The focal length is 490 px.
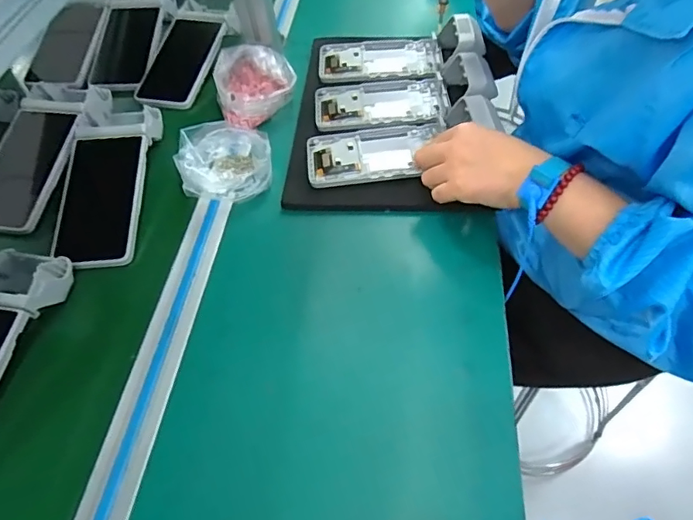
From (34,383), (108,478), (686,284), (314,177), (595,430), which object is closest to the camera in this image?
(686,284)

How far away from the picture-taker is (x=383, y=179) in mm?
560

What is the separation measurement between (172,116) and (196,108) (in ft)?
0.116

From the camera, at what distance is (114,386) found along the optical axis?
461 mm

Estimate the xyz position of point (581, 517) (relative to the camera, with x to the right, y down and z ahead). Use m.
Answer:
(0.541, 0.591, 1.078)

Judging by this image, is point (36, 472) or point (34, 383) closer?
point (36, 472)

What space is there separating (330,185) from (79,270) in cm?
27.3

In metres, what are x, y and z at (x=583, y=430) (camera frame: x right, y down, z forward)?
(0.566, 0.407, 1.125)

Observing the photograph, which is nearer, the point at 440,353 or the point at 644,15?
the point at 644,15

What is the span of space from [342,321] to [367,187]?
158 millimetres

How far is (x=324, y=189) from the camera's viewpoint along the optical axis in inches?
22.26

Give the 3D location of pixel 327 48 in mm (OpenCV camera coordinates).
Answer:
(-27, -311, 737)

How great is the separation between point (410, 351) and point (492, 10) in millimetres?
471

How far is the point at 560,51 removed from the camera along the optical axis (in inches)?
17.94

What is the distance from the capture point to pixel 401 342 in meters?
0.476

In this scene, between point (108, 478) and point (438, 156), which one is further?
point (438, 156)

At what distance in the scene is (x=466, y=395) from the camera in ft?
1.408

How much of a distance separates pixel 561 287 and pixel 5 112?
29.07 inches

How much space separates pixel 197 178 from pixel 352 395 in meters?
0.288

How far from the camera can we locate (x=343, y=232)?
1.792 ft

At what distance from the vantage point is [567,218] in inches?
16.66

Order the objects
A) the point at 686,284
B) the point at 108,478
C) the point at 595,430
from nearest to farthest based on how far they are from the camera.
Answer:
1. the point at 686,284
2. the point at 108,478
3. the point at 595,430

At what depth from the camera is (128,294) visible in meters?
0.517
